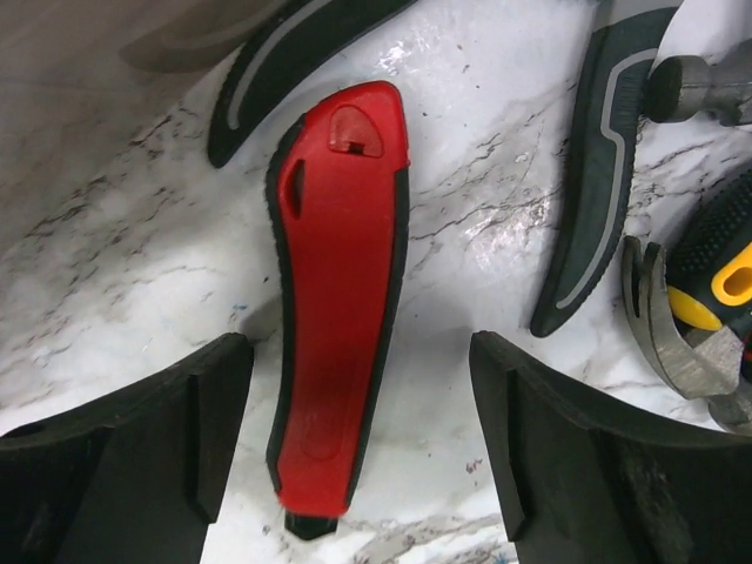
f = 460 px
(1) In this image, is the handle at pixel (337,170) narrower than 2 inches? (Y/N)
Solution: Y.
